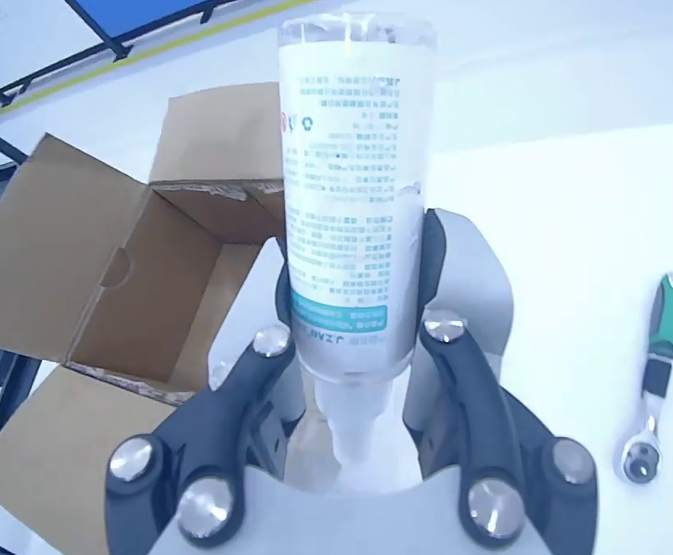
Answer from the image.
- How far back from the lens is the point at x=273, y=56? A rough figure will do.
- Its depth is about 192 centimetres.
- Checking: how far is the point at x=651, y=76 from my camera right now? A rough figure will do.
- 109 centimetres or so.
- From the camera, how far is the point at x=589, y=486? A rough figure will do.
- Approximately 7 centimetres.
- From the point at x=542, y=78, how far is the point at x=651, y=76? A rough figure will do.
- 35 centimetres
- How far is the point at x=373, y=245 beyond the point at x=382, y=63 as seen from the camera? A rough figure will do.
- Around 2 centimetres, I think.
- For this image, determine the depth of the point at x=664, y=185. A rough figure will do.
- It's about 39 centimetres away.
